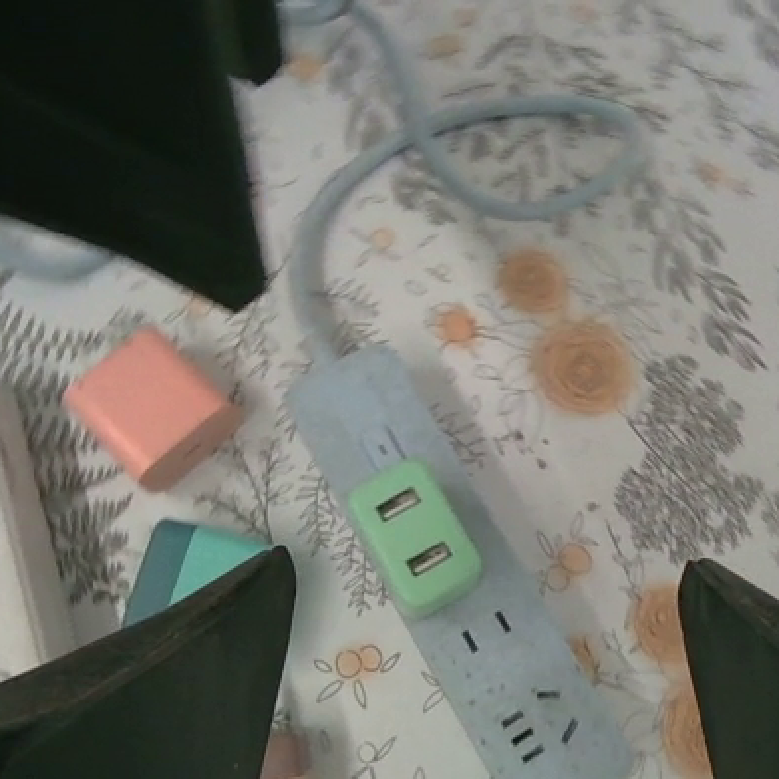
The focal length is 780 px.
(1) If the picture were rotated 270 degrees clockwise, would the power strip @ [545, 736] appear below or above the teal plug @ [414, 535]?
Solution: above
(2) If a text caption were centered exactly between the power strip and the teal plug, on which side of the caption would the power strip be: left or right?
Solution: right
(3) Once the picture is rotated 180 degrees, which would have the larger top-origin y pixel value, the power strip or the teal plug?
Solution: the teal plug
